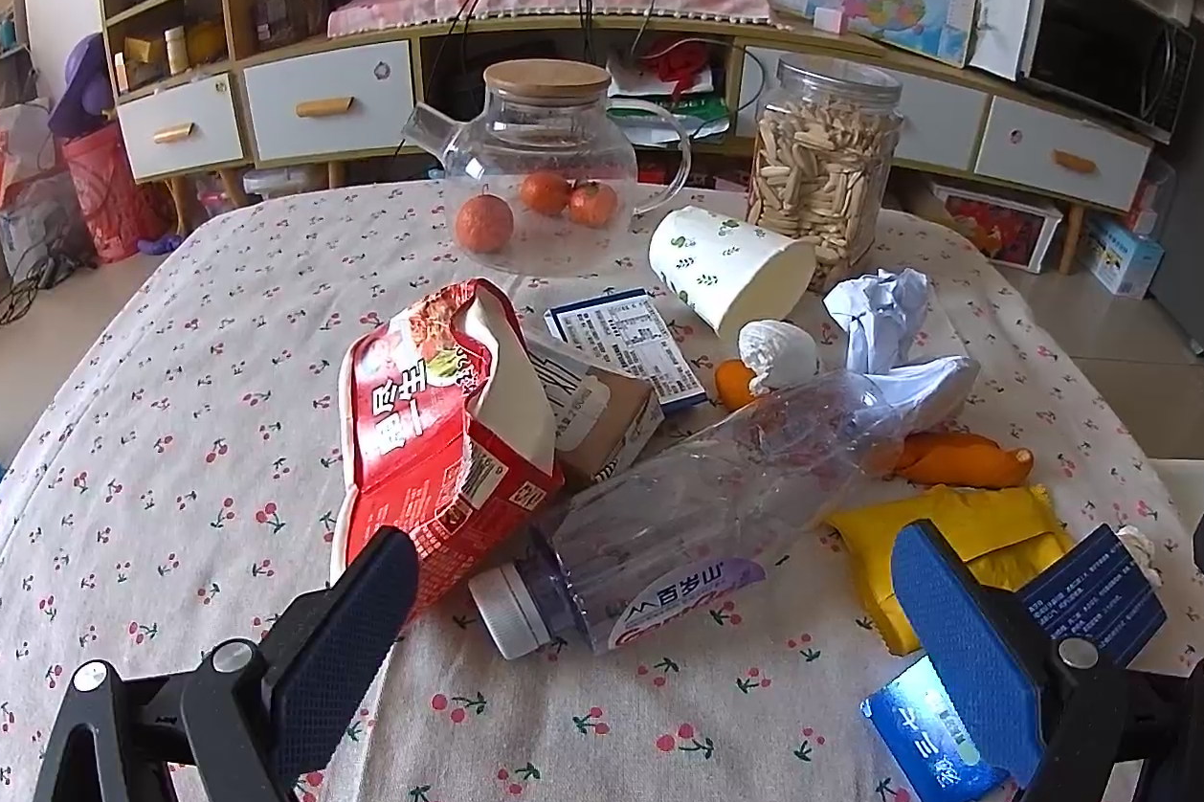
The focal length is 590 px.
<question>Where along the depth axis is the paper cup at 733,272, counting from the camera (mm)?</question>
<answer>321 mm or so.</answer>
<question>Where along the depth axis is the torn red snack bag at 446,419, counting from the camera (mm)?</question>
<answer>181 mm or so.</answer>
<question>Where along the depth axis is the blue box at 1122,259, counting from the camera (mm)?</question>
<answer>1093 mm or so.</answer>
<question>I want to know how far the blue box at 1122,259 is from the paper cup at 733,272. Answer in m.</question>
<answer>1.359 m</answer>
